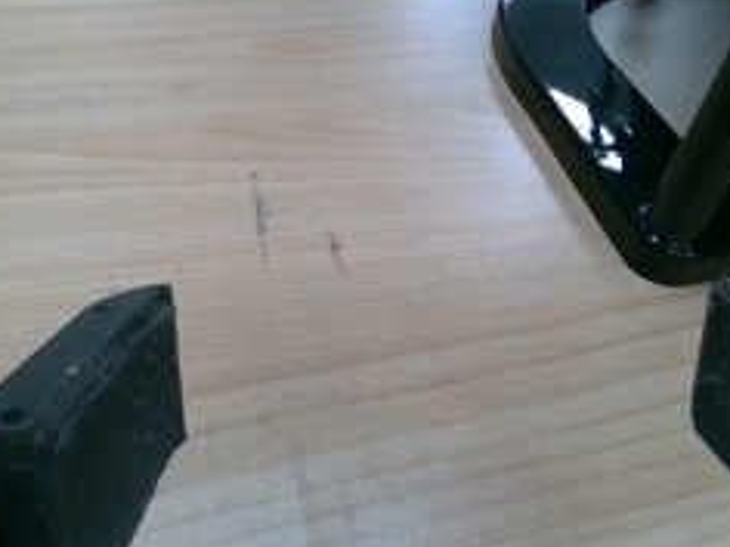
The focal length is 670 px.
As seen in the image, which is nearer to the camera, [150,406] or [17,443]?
[17,443]

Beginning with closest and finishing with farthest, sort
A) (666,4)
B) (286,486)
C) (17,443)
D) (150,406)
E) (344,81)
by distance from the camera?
(17,443), (150,406), (286,486), (344,81), (666,4)

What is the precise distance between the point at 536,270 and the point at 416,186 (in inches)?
1.96

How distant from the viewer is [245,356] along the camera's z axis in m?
0.173

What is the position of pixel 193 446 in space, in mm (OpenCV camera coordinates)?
(-40, 40, 155)

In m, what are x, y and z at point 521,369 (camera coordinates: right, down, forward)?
(0.041, 0.025, 0.175)

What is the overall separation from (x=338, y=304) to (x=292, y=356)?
22mm

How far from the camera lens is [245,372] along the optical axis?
170 millimetres

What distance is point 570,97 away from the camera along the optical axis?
0.792 feet

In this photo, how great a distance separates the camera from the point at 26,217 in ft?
0.667

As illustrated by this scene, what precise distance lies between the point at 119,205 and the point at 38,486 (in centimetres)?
15.9

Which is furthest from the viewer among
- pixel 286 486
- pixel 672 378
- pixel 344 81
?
pixel 344 81

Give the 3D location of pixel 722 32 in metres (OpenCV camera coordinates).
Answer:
(0.165, -0.111, 0.308)

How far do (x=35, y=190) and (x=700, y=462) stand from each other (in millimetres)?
205

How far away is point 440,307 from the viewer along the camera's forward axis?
7.41 inches

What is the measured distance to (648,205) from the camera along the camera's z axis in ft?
0.668

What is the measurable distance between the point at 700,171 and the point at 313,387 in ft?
0.387

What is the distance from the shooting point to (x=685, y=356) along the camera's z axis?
0.180 m

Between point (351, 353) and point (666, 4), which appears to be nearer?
point (351, 353)

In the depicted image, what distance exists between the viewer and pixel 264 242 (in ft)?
0.660

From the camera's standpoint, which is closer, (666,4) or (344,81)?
(344,81)

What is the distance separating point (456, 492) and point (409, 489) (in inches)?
0.42

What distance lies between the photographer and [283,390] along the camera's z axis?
0.167 metres
